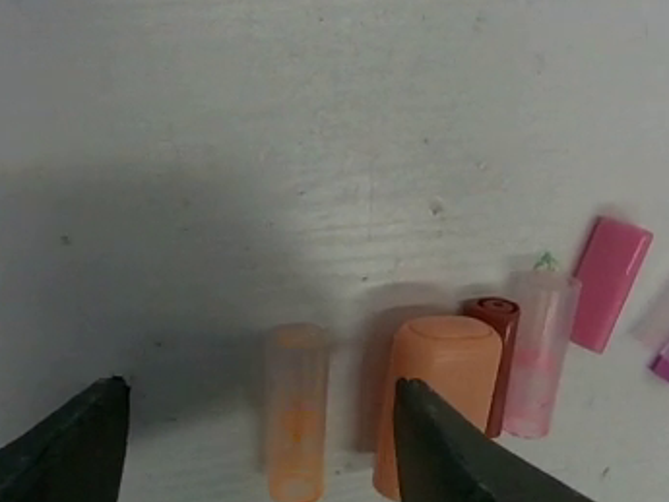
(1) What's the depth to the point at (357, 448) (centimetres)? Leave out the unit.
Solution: 17.5
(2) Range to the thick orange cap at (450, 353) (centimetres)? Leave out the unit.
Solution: 15.5
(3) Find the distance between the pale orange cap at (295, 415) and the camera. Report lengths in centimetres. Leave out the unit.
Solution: 16.0
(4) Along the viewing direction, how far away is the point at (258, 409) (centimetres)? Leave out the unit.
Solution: 16.2
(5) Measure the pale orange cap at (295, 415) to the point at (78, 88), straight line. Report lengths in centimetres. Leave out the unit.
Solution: 7.9
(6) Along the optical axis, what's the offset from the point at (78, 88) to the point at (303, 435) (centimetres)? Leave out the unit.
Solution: 3.2
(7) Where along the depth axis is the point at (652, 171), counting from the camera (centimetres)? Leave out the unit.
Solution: 17.8
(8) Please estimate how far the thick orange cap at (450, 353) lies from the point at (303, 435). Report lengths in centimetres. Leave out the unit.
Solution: 3.6
